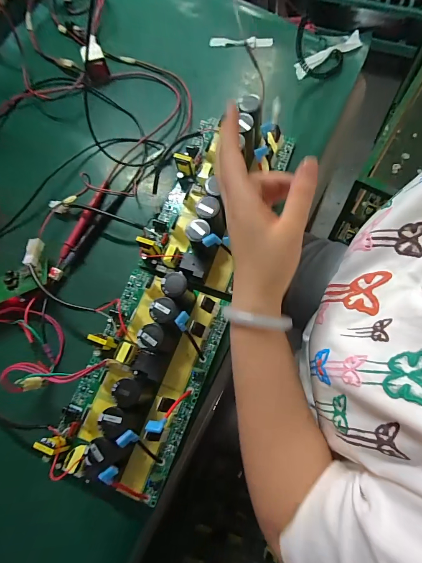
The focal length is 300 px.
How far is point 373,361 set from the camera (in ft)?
0.621

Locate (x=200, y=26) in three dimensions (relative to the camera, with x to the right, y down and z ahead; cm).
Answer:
(-1.1, -38.6, 52.2)

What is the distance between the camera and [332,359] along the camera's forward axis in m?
0.222

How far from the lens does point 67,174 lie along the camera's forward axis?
45.4 cm

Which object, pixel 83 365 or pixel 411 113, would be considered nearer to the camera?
pixel 83 365

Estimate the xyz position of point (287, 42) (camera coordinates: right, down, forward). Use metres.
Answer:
(0.121, -0.357, 0.500)

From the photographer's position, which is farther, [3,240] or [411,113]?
[411,113]

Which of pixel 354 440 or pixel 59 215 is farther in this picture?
pixel 59 215

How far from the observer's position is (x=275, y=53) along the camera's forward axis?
49.7cm

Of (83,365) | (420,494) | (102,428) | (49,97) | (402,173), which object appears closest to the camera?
(420,494)

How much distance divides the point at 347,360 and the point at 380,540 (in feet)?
0.354

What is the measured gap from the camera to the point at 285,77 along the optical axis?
48.8 cm

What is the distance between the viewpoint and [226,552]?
0.456 metres

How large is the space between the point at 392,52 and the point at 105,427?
160.3 cm

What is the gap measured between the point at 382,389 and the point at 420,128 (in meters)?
0.795

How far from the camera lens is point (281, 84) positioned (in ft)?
1.593

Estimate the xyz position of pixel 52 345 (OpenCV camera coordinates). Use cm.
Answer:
(-19.2, 8.4, 37.6)

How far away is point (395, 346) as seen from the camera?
0.186m

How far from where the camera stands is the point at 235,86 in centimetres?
49.9

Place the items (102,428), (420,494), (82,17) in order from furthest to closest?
(82,17) → (102,428) → (420,494)

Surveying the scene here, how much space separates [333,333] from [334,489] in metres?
0.121

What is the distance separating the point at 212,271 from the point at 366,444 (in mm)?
259

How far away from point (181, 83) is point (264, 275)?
0.386 meters
